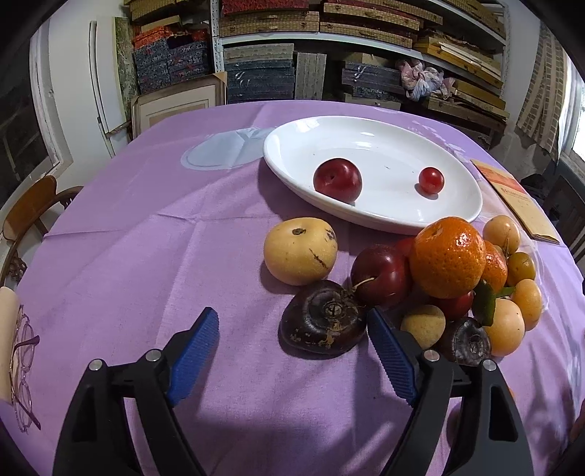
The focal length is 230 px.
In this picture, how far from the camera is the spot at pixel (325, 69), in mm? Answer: 1031
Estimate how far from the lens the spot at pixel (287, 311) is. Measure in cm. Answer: 11.9
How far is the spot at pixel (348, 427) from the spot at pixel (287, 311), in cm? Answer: 7.5
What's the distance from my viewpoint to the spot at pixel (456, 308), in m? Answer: 0.109
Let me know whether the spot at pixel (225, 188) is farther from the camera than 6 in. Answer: Yes
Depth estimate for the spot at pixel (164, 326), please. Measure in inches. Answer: 5.0
